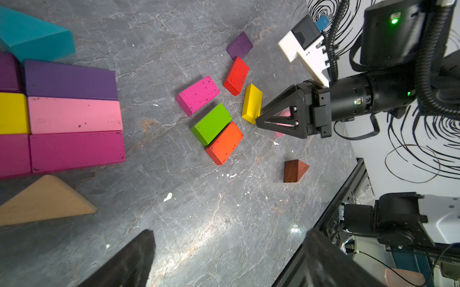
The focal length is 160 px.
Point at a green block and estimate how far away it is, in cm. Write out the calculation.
Position in the image: (211, 124)
Edge pixels: (205, 116), (219, 132)
Apparent size = sqrt((219 - 205)**2 + (132 - 116)**2) = 21 px
True size ~ 2.9 cm
Depth = focal length * true size / apparent size = 160 * 2.9 / 21 = 22.1 cm
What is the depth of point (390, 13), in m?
0.164
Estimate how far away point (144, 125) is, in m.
0.185
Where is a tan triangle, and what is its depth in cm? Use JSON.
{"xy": [48, 200], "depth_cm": 11.2}
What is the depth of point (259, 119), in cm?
26.3
